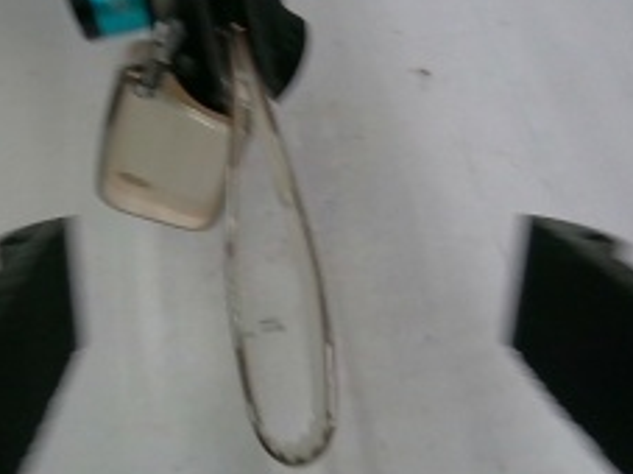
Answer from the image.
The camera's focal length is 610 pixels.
How far does the camera sit from the beige tag located at (163, 163)? I need it in cm. 13.1 centimetres
Check whether the distance from the camera to point (135, 422) is below 10 centimetres. no
Could you estimate how far point (34, 207) is from the camera? I need it in cm. 23.3 centimetres
For this image, determine the depth of point (464, 132). I need it in cm. 28.5 centimetres
In terms of depth, which comes first from the camera: point (508, 255) or point (469, 59)? point (508, 255)
